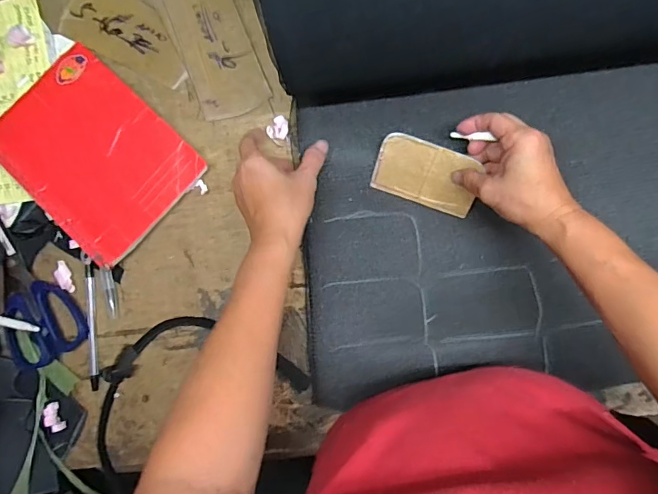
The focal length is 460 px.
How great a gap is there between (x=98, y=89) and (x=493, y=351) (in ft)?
1.56

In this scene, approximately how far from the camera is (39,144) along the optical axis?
0.47 metres

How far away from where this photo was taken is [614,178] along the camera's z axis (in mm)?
449

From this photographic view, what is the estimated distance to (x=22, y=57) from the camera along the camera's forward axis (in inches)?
19.33

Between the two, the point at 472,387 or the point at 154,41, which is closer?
the point at 472,387

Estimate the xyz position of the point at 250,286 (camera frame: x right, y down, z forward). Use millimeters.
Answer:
(-59, 30, 349)

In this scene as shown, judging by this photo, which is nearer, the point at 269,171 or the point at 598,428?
the point at 598,428

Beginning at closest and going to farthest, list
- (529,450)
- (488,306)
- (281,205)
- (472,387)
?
(529,450) < (472,387) < (281,205) < (488,306)

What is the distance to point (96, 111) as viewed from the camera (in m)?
0.47

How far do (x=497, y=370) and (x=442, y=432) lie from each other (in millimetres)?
88

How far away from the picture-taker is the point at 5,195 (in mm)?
490

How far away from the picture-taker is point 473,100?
0.45 metres

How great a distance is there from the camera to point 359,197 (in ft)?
1.52

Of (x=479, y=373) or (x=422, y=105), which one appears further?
(x=422, y=105)

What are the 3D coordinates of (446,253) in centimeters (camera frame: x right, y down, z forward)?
(11.8, 0.7, 45.8)

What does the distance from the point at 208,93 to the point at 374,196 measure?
0.20m

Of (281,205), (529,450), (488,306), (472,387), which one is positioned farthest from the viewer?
(488,306)

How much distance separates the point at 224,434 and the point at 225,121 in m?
0.31

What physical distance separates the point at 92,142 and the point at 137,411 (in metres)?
0.28

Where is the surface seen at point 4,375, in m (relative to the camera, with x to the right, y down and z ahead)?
(-0.333, 0.132, 0.478)

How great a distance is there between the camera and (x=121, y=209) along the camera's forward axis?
46.6 cm

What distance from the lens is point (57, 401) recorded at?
478mm

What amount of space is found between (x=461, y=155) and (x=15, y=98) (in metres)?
0.47
